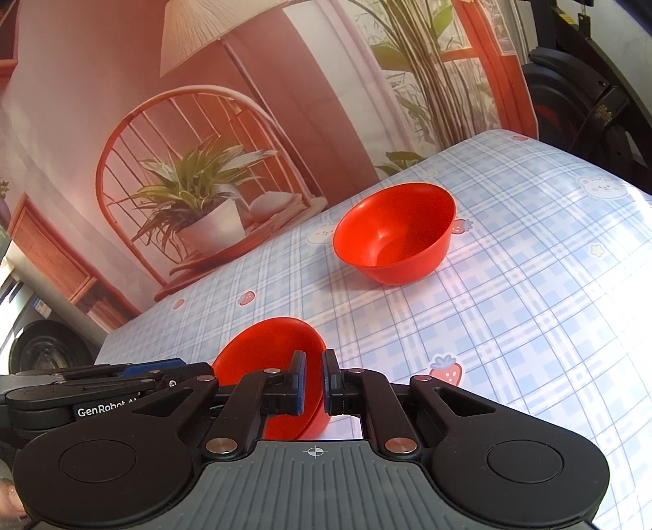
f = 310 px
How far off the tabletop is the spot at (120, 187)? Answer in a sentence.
Measured up from the tabletop, the spot at (120, 187) is at 224 millimeters.
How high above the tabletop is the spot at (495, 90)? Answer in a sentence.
The spot at (495, 90) is 27 millimeters above the tabletop.
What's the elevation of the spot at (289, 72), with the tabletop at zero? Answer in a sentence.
The spot at (289, 72) is 204 millimeters above the tabletop.
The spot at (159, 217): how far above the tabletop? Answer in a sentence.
Measured up from the tabletop, the spot at (159, 217) is at 118 millimeters.
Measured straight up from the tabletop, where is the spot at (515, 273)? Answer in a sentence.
Relative to the tabletop, the height of the spot at (515, 273) is 0 millimeters.
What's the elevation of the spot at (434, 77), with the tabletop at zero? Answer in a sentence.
Relative to the tabletop, the height of the spot at (434, 77) is 88 millimeters.
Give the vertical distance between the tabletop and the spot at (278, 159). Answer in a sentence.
The spot at (278, 159) is 75 millimeters above the tabletop.
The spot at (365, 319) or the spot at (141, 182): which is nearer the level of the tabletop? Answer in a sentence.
Of the spot at (365, 319) and the spot at (141, 182), the spot at (365, 319) is lower.
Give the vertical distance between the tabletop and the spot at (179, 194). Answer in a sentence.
Relative to the tabletop, the height of the spot at (179, 194) is 129 millimeters.
